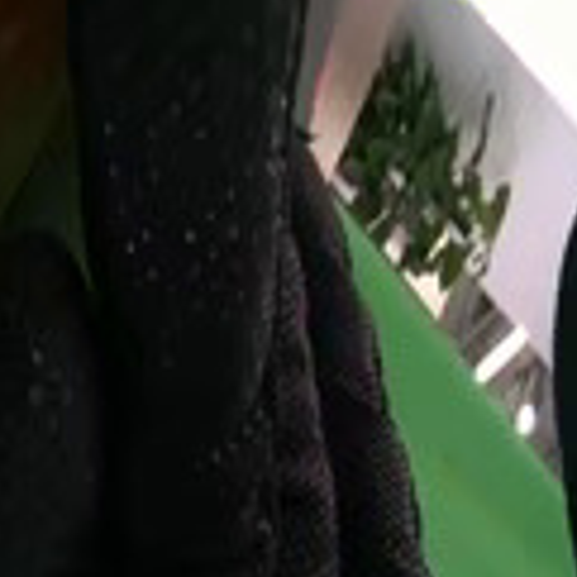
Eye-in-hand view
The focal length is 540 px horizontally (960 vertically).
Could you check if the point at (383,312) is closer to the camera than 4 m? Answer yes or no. Yes
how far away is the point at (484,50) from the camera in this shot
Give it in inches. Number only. 110.3
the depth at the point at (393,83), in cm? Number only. 289.1
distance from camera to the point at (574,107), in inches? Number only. 106.5
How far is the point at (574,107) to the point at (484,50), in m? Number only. 0.428
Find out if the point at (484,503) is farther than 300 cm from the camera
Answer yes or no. No
